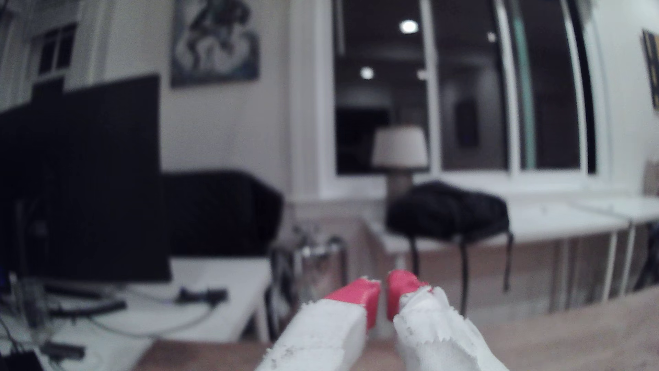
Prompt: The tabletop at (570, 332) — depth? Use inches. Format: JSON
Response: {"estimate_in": 22}

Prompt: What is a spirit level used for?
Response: It is used to check whether a surface is perfectly horizontal or vertical.

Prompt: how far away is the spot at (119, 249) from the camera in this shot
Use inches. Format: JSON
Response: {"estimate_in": 23}

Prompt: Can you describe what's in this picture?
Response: A blurry indoor view shows a gripper's jaws in the foreground, with a dark monitor on a white desk at the left, and a lamp and a black bag near a window behind.

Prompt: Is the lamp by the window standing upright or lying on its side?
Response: Standing upright

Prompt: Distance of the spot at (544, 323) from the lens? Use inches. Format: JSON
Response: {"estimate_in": 24}

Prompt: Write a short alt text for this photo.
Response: Two white gripper fingers with red tips in front of a room with desks and a large window.

